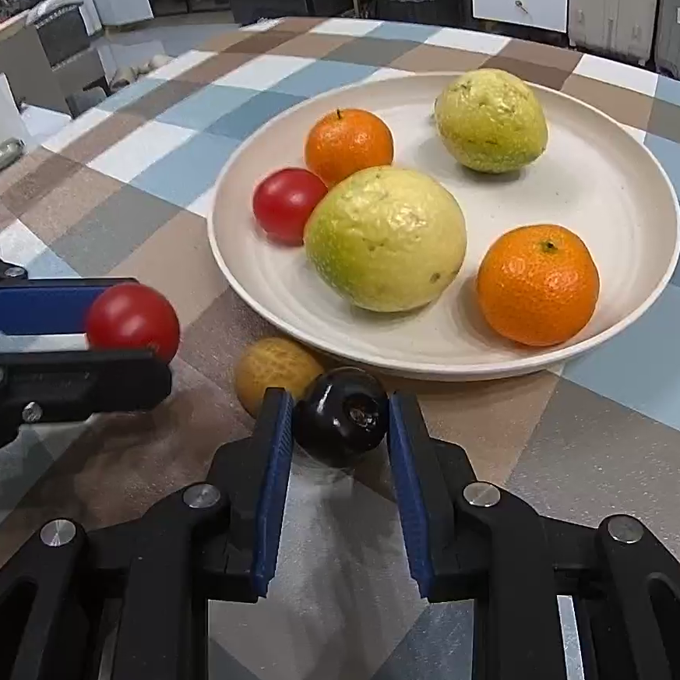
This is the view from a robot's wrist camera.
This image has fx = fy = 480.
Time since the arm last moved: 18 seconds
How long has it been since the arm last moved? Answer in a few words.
18 seconds
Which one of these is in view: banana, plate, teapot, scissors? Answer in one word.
Plate
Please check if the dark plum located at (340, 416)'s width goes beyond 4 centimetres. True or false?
False.
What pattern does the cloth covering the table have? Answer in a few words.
A checked pattern
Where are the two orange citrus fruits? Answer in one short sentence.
They are on the plate with the yellow-green fruits.
